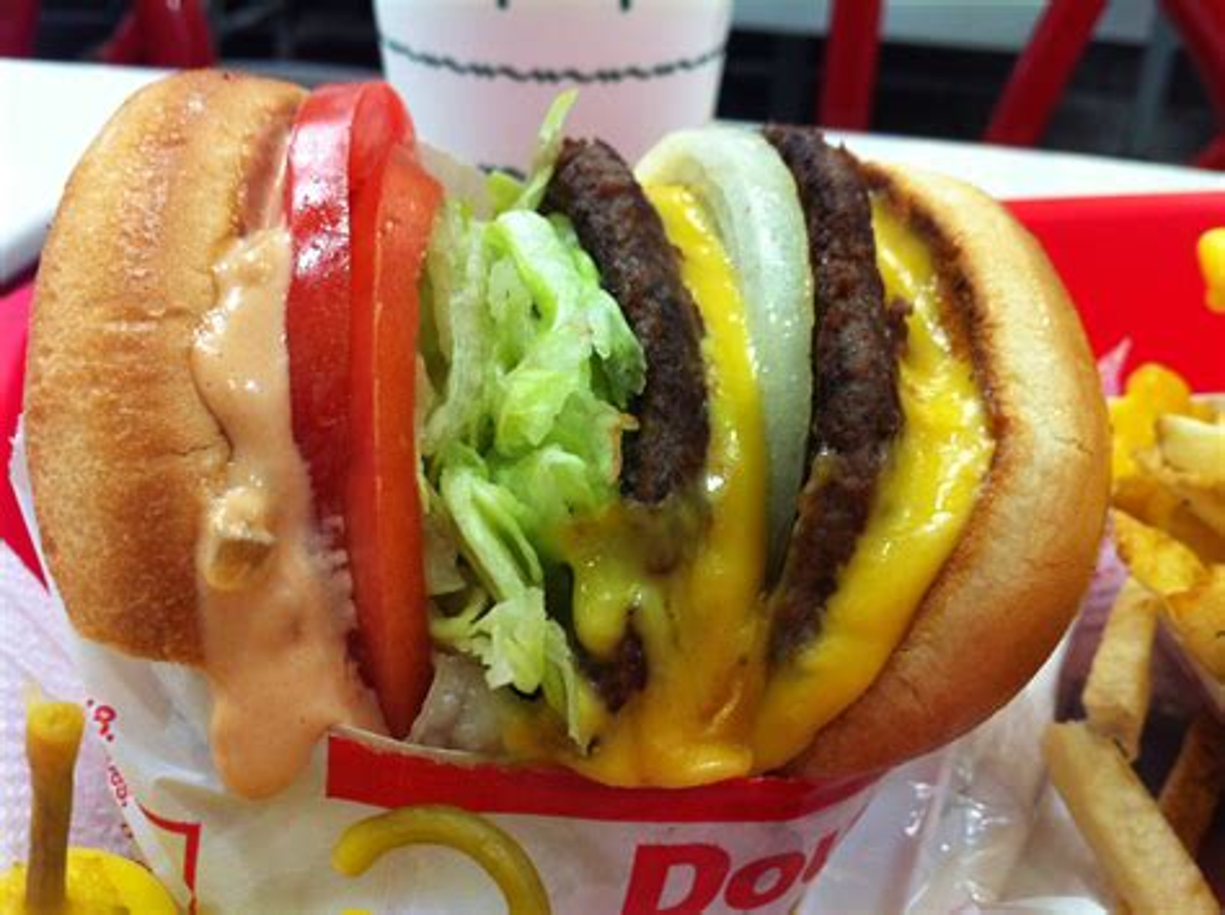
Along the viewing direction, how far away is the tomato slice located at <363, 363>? I'd say 22.9cm.
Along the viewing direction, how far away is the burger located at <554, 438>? I'd say 23.5cm.
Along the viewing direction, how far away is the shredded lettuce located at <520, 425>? I'd say 23.4cm.
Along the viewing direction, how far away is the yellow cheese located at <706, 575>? I'd say 23.5cm.
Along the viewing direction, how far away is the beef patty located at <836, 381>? I'd say 23.6cm.
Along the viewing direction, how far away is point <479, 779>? I'd say 23.8cm.
